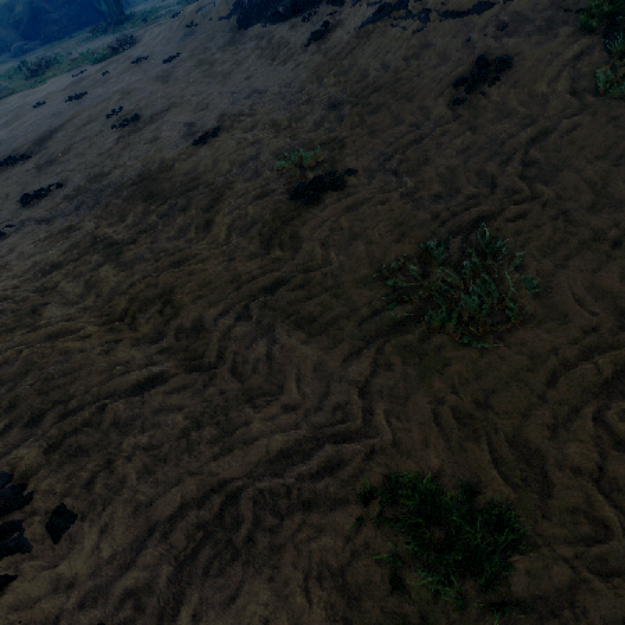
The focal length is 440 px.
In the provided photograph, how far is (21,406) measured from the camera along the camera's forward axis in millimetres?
3258

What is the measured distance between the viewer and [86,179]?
8339 millimetres

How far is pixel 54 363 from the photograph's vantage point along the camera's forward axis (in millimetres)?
3769

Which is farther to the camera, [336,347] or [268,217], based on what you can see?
[268,217]

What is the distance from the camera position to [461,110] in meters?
5.51

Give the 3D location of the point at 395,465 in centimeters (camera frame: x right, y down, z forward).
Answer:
(45, 84, 231)

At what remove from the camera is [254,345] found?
3530 mm

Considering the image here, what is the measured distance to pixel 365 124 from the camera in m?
6.33

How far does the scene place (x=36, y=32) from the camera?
1527 inches

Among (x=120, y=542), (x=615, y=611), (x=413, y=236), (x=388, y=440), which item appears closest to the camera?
(x=615, y=611)

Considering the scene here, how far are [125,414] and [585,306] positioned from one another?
320 cm

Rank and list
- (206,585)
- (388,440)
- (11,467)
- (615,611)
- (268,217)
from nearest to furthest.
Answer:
(615,611) < (206,585) < (388,440) < (11,467) < (268,217)

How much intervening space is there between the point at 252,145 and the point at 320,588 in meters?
6.67

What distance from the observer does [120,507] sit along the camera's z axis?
2.29 metres

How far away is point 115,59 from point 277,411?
20.1 metres

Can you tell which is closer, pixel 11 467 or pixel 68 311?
pixel 11 467

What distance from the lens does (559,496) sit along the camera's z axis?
6.50 feet

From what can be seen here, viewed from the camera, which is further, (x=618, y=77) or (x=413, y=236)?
(x=618, y=77)

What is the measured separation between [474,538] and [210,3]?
19.2 m

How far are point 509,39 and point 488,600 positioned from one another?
6.62m

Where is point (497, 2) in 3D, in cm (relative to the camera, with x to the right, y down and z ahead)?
(266, -436, 665)

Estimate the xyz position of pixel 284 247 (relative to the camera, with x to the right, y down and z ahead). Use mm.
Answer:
(-275, -628, 4605)

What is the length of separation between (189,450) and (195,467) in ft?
0.54
